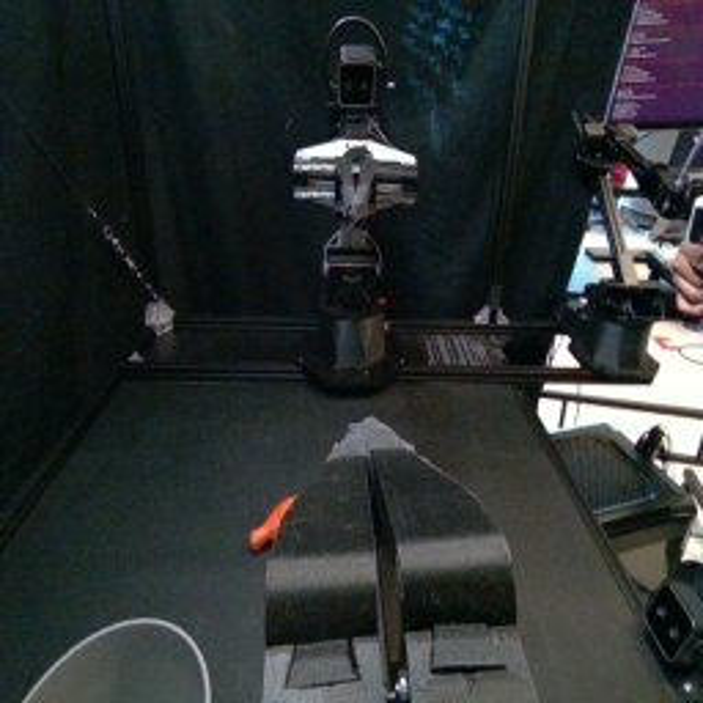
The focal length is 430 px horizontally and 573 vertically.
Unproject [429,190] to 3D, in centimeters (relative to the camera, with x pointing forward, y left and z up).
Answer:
(97.0, -17.7, 27.2)

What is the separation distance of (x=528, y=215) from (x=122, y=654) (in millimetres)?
979

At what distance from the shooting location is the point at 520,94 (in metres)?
0.899

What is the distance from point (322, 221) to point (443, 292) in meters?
0.316

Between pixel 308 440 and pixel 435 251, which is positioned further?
pixel 435 251

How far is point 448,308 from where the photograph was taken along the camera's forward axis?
3.448 ft

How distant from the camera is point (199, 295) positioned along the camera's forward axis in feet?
3.456

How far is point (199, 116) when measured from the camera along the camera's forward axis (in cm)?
93.3

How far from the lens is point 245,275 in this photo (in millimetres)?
1036

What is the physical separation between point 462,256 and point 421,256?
9.7 centimetres

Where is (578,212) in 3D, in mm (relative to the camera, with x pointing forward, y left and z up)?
(981, -521, 239)

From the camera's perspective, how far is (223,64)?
0.900 metres

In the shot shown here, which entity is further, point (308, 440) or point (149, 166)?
point (149, 166)

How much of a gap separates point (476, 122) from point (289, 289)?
507 mm

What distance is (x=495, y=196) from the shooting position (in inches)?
38.27

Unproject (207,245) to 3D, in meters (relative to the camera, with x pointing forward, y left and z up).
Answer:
(1.017, 0.342, 0.188)

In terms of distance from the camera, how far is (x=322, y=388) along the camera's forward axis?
0.788 m

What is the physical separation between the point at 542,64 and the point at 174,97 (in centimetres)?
78.6

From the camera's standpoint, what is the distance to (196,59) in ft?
2.947

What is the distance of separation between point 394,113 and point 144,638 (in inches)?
33.63
